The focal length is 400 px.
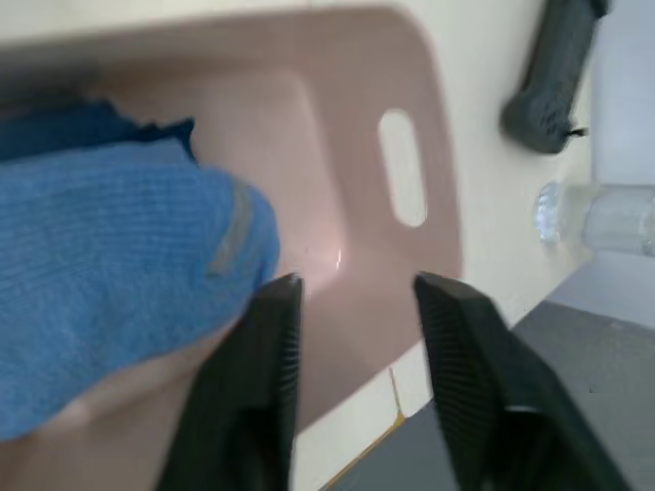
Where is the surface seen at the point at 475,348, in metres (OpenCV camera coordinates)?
(0.024, 0.017, 0.065)

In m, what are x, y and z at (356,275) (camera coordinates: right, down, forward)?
(0.021, 0.021, 0.272)

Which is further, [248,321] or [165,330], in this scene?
[165,330]

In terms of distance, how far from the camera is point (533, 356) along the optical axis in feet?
0.21

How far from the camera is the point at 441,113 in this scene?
0.631 ft

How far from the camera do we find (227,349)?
0.218 ft

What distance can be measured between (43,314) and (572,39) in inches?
18.50

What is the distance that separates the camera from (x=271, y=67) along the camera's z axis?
0.22 meters

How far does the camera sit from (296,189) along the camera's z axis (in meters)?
0.26

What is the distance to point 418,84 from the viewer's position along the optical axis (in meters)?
0.19

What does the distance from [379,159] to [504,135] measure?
0.737ft

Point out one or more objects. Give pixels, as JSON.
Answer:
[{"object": "sky-blue socks", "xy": [113, 282]}]

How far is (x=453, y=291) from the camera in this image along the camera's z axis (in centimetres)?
8.1

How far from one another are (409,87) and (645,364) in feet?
1.72

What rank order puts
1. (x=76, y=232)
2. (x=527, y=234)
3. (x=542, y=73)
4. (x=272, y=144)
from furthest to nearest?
(x=527, y=234) > (x=542, y=73) > (x=272, y=144) > (x=76, y=232)

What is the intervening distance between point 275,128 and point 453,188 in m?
0.11

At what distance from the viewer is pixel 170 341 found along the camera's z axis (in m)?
0.15

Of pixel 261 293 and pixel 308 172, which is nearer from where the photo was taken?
pixel 261 293
